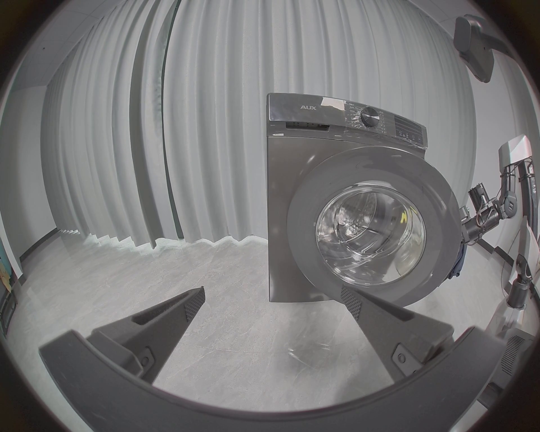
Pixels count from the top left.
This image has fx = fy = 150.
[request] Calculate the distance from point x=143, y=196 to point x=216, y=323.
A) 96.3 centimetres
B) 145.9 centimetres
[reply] A
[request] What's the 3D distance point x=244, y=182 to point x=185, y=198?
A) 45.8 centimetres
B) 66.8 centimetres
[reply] A
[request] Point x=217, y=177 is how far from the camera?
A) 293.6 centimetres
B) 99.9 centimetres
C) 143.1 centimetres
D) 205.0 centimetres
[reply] B
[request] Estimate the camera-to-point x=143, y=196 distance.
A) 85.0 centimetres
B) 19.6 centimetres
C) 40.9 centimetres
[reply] A
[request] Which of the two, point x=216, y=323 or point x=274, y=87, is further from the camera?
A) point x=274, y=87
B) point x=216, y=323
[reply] A
